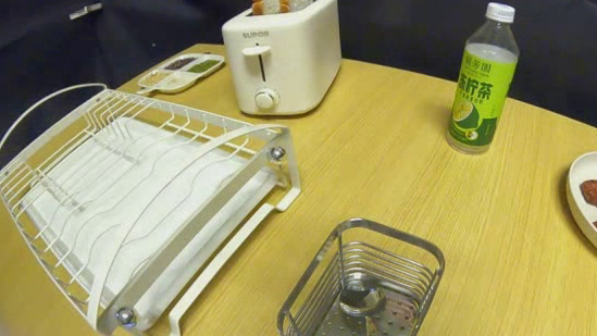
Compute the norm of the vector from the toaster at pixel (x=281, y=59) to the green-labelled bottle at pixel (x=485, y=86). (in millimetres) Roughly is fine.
244

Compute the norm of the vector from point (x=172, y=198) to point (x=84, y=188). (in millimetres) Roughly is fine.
170

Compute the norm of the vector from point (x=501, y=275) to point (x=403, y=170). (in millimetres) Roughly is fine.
176

